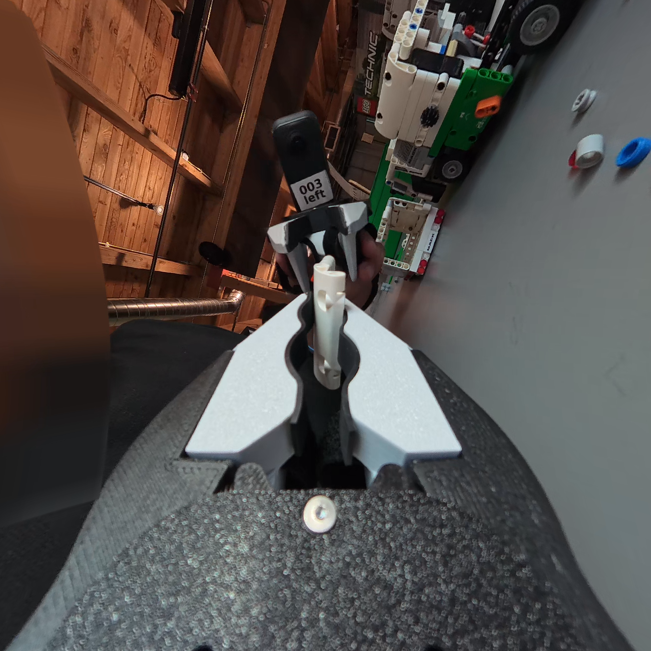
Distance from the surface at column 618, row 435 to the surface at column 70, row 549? Around 26.7 centimeters
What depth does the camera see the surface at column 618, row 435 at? Around 6.5 centimeters
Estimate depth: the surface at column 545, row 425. Around 8.7 centimeters
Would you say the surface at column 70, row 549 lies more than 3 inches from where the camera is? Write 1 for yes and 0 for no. 1
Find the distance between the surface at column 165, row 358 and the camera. Around 30.6 centimeters
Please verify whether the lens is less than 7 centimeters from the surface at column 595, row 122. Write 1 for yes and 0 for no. 0
